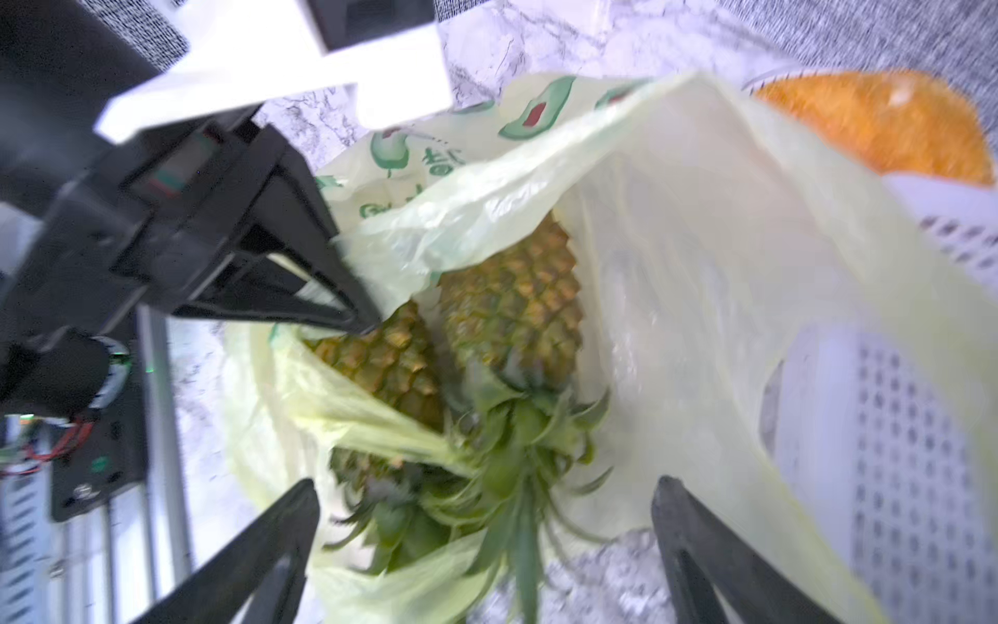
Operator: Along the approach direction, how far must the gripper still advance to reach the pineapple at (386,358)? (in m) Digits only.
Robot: 0.104
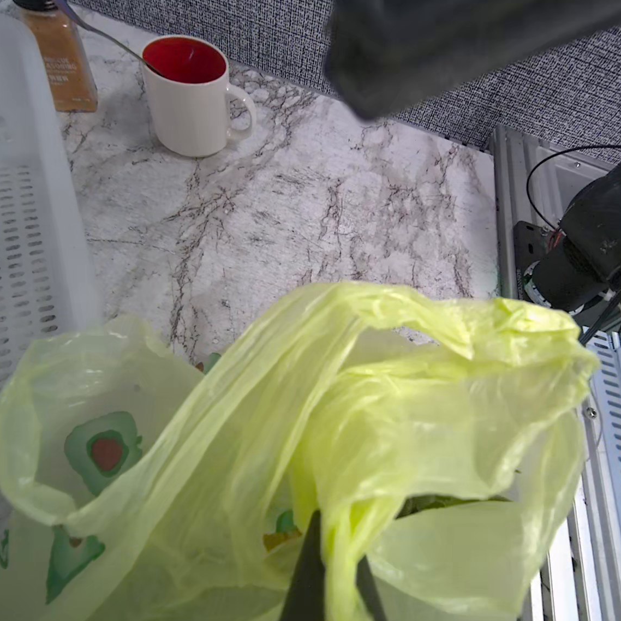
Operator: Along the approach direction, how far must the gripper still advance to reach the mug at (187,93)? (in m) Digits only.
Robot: 0.343
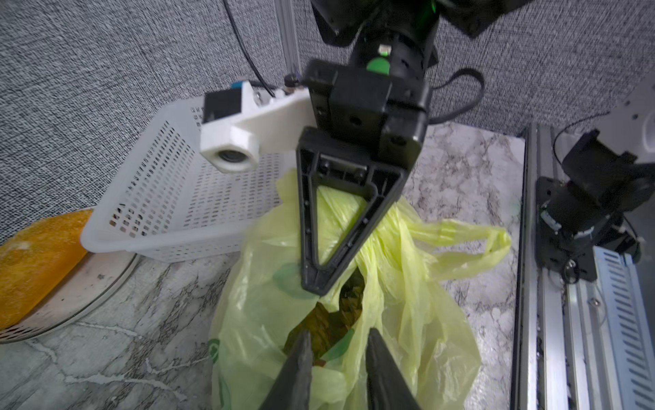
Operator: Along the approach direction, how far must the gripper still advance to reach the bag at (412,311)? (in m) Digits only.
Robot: 0.033
